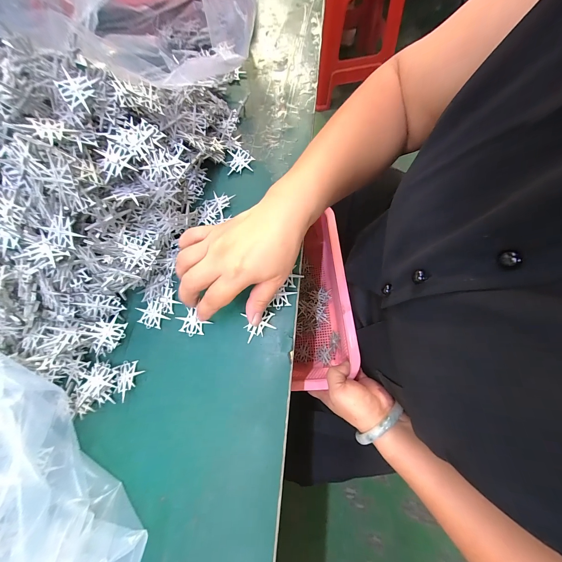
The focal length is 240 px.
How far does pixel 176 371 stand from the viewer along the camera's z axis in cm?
25.7

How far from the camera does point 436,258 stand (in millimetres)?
166

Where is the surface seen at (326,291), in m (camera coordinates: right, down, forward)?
(0.084, 0.019, 0.440)

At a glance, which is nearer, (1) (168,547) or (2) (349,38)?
(1) (168,547)

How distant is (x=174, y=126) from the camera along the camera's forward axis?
0.275 metres

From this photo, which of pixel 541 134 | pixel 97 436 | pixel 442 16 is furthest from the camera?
pixel 442 16

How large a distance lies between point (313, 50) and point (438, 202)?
35.4 cm

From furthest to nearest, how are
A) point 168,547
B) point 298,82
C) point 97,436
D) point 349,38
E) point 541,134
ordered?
point 349,38
point 298,82
point 97,436
point 168,547
point 541,134

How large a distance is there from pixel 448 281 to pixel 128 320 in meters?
0.313

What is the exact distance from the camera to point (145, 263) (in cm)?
25.5

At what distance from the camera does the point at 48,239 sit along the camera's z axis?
0.222m

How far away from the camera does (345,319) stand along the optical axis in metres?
0.335

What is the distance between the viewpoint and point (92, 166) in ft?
0.753

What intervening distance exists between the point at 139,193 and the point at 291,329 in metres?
0.208

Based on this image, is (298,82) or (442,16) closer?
(298,82)

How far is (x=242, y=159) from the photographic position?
31.5 centimetres

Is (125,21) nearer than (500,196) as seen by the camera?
No

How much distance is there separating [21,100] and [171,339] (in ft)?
0.852

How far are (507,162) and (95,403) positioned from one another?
15.72 inches

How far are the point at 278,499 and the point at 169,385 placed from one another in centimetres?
15.2

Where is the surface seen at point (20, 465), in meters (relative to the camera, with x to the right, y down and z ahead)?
(-0.199, 0.141, 0.184)

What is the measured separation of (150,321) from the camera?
271 millimetres

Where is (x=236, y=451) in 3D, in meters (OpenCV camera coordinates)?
(-0.043, 0.167, 0.236)
